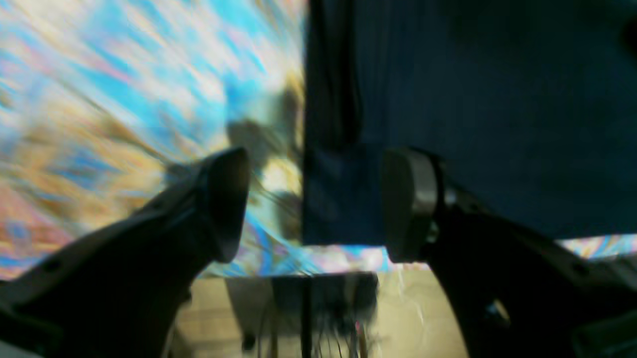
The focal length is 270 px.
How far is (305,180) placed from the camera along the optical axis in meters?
0.17

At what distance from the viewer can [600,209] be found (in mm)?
185

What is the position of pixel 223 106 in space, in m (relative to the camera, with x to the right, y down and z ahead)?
(-0.057, -0.043, 0.153)

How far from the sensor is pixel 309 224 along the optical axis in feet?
0.60

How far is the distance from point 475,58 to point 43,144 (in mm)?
261

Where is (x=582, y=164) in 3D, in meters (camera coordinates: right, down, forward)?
(0.168, -0.011, 0.173)

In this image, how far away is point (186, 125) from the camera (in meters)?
0.16

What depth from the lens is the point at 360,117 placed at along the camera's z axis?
159 mm

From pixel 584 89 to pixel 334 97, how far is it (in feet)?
0.49

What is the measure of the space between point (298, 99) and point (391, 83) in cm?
5.3

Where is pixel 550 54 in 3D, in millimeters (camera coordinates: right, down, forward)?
(128, -72, 150)

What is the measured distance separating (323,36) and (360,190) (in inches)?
3.62

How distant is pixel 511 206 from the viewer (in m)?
0.18

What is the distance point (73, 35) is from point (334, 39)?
0.451 feet

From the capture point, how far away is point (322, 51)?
14.4cm

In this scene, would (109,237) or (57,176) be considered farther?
(57,176)

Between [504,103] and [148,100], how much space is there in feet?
0.68

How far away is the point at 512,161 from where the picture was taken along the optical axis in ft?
0.57

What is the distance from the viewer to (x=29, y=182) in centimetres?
17.2

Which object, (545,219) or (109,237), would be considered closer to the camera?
(109,237)
